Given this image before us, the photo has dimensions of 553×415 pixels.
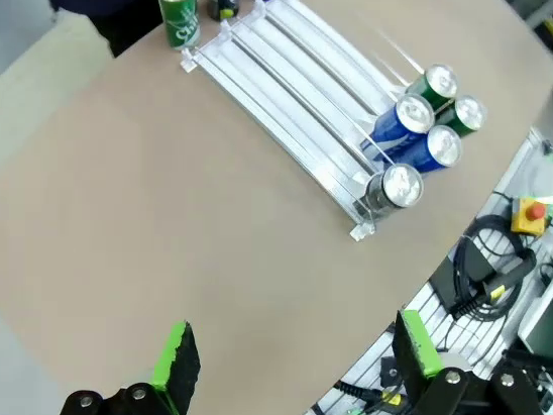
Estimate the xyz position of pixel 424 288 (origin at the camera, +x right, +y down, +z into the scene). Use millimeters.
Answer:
(298, 159, 683)

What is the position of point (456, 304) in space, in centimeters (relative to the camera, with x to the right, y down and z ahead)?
(37.3, 19.6, 67.4)

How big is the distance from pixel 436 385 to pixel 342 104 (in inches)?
20.19

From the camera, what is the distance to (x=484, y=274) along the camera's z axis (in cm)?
69.0

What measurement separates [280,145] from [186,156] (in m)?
0.137

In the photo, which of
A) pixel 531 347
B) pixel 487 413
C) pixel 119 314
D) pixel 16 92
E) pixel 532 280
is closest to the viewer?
pixel 487 413

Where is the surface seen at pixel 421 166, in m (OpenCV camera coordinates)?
(0.184, -0.054, 0.439)

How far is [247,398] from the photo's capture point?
18.50 inches

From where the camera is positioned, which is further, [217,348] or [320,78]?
[320,78]

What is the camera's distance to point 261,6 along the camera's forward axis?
21.70 inches

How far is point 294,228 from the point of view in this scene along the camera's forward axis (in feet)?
1.696

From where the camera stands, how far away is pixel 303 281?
1.665 ft

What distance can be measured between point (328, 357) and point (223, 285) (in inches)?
7.29

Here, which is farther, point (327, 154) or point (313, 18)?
point (313, 18)

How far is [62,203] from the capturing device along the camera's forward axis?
0.476 m

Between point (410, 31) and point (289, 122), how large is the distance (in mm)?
316

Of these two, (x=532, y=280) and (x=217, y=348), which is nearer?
(x=217, y=348)

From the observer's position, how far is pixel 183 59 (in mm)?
521

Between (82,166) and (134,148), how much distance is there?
85 millimetres

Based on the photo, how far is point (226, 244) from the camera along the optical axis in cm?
50.1

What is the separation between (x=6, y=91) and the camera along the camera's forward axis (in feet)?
4.411

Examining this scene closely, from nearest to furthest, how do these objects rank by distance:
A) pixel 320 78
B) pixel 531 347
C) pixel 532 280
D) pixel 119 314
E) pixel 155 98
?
pixel 119 314
pixel 155 98
pixel 320 78
pixel 531 347
pixel 532 280

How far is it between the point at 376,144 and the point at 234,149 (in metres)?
0.201
